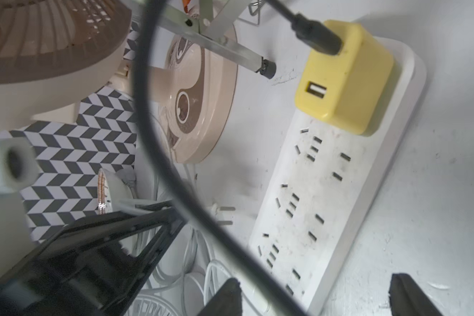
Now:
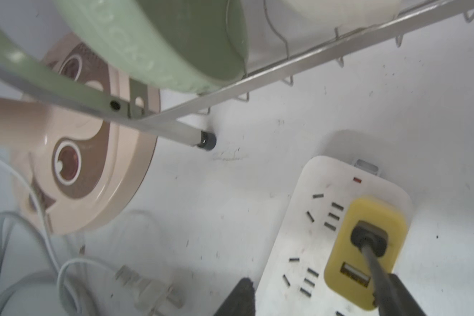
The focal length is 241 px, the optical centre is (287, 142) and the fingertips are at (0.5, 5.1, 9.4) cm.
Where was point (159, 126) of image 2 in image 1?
[227, 48]
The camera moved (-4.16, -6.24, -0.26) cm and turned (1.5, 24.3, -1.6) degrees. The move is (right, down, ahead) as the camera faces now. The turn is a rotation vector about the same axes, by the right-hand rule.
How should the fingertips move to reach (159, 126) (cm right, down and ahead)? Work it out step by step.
In image 1: (227, 48)
Lens distortion: small
Corrected for the turn = (227, 48) rotated by (-1.5, -24.3, 1.6) degrees = (102, 31)
Disparity in y = 31 - 126 = -95 px
Pixels from centre = 31 - 142 = -111 px
Depth = (focal length * move down - pixels from centre * move ahead) / disparity = (241 * (-6.24) - (-111) * (-0.26)) / (-95) = (-1503.84 - 28.86) / (-95) = -1532.7 / (-95) = 16.1 cm
Right of the camera = (x - centre x) * depth / focal length = (159 - 287) * 16.1 / 241 = -8.6 cm
Down from the camera = (y - centre y) * depth / focal length = (126 - 142) * 16.1 / 241 = -1.1 cm
From the fingertips = (right, down, depth) - fingertips = (-8.6, -1.1, 16.1) - (0.5, 5.1, 9.4) = (-9.1, -6.2, 6.7) cm
Would closing now pinch that exact spot? no
